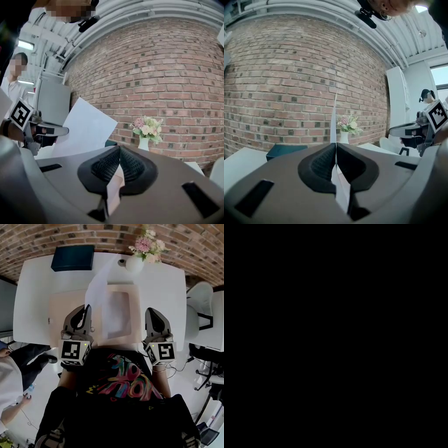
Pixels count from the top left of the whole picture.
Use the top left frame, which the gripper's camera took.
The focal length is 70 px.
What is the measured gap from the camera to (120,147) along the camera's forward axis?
0.327 feet

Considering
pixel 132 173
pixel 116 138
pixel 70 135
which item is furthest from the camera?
pixel 116 138

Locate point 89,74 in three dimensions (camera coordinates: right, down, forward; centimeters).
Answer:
(-33.7, -55.3, 89.6)

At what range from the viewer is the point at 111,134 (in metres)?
0.632

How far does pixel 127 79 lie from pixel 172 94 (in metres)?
0.400

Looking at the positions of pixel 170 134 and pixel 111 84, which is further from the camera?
pixel 111 84

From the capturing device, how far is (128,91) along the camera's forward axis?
549 mm

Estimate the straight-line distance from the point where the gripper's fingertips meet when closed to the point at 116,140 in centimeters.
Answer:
53.4

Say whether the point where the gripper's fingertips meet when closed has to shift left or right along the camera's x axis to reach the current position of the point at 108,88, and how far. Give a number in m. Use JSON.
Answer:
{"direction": "left", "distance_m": 0.042}

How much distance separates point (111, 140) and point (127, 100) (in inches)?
16.57

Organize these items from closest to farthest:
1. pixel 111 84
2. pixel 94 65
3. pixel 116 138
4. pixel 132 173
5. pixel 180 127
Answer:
pixel 132 173 < pixel 180 127 < pixel 116 138 < pixel 111 84 < pixel 94 65

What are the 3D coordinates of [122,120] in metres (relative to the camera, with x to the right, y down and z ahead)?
(0.093, 0.075, 0.568)

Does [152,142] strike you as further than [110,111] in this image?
No

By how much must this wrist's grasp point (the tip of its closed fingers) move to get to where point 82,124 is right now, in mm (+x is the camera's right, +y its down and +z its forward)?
(-118, -5, 134)

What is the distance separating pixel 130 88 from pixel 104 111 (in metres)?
0.341

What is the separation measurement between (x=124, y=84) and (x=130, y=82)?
0.181 feet

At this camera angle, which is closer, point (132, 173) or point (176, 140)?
point (132, 173)

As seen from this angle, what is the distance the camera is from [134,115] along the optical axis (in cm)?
50.9

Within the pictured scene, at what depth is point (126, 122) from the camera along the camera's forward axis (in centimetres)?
54.7

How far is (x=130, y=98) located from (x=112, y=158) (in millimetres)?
512

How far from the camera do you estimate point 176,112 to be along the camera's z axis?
33.4 cm

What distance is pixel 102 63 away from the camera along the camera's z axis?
30.04 inches

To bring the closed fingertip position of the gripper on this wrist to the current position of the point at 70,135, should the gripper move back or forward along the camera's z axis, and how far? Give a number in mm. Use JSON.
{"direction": "forward", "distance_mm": 116}

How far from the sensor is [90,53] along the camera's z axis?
984mm

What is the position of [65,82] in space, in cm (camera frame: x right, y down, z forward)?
(-130.4, -82.0, 157.3)

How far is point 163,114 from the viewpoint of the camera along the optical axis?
15.36 inches

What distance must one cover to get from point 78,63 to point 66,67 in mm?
1027
